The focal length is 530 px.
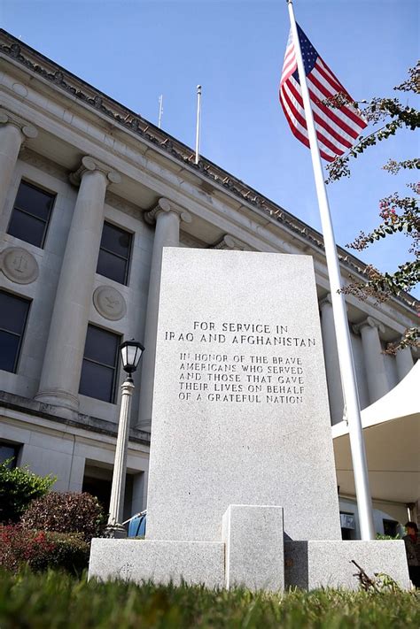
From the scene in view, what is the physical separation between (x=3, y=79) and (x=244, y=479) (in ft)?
71.1

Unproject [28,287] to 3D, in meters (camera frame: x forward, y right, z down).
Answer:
(21.06, -7.18, -1.09)

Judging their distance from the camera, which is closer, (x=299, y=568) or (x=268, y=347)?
(x=299, y=568)

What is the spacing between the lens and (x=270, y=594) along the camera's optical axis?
13.1 feet

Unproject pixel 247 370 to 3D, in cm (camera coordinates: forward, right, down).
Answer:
(707, 50, 74)

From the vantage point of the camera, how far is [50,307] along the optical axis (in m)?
21.5

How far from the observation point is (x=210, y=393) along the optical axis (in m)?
6.85

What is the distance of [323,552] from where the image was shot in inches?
215

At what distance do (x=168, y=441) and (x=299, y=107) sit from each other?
1088cm

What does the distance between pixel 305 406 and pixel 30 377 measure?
15.0 metres

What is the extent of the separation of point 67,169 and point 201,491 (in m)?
21.6

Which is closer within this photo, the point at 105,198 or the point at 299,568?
the point at 299,568

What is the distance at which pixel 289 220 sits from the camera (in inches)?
1346

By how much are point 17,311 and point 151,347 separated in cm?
557

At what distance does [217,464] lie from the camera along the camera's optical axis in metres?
6.50

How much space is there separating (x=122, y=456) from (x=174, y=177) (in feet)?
62.9

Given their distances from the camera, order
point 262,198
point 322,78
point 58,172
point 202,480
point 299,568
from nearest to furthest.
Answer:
point 299,568
point 202,480
point 322,78
point 58,172
point 262,198

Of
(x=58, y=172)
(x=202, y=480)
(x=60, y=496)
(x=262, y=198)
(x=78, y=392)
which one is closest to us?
(x=202, y=480)

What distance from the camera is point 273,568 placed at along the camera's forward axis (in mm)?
5191

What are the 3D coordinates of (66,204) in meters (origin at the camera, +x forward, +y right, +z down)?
(24.41, -6.57, -5.05)

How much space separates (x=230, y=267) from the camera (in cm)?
788

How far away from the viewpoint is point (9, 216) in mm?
21438

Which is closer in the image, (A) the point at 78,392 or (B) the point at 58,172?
(A) the point at 78,392
